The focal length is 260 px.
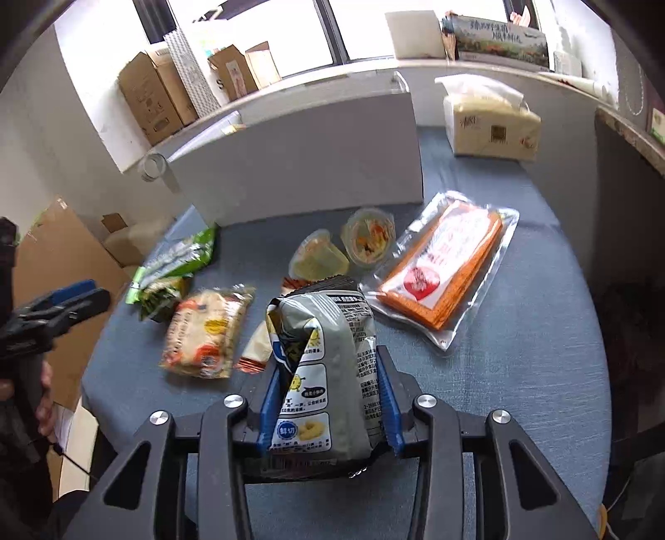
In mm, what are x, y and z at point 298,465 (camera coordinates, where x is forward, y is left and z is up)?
(71, 10, -60)

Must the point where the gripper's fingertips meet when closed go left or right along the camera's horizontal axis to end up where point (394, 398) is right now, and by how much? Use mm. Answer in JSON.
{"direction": "right", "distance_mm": 21}

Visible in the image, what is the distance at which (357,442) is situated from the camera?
0.078 metres

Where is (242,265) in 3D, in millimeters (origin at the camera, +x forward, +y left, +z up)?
(260, 90, 23)

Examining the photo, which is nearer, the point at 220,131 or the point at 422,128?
the point at 220,131

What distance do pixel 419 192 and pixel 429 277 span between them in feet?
0.377

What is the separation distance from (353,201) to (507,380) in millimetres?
223

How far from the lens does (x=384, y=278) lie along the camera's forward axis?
19.9 centimetres

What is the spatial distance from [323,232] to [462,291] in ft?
0.368

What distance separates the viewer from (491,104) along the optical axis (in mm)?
223

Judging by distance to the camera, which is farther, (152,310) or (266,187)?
(266,187)

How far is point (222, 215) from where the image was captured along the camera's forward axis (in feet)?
1.016

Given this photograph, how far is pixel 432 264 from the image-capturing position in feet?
0.580

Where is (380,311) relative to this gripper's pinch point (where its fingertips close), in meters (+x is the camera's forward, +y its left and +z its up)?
(0.051, -0.037, 0.019)

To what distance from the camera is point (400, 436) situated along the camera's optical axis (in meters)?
0.064

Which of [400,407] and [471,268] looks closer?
[400,407]

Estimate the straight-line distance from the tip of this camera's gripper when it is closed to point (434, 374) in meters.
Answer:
0.070

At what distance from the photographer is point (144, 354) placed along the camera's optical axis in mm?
222

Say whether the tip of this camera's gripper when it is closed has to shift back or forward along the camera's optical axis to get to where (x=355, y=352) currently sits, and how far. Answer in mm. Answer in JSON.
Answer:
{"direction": "back", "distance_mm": 31}

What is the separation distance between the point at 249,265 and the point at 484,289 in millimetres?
220

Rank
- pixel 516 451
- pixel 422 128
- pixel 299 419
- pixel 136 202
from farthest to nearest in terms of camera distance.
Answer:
pixel 136 202, pixel 422 128, pixel 299 419, pixel 516 451

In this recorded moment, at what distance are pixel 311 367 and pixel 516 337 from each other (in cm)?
14.5

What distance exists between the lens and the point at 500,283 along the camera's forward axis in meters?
0.166

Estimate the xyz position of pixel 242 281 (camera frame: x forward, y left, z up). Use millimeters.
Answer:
(245, 85, 6)

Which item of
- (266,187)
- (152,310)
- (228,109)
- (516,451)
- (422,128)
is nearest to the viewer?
(516,451)

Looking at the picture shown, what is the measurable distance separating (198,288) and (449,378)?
0.848ft

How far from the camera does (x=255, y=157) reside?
233mm
